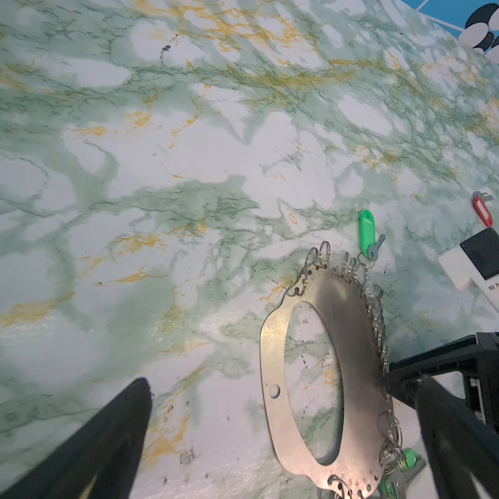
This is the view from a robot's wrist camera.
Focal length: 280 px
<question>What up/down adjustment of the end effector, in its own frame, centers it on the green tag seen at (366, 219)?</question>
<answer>down 3.4 cm</answer>
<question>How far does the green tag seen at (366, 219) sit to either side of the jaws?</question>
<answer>right 9.2 cm</answer>
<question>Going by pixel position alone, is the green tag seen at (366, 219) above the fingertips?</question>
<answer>yes</answer>
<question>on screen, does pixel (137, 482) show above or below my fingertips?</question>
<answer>below</answer>
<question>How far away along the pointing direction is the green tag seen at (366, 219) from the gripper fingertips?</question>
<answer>around 20.8 cm</answer>
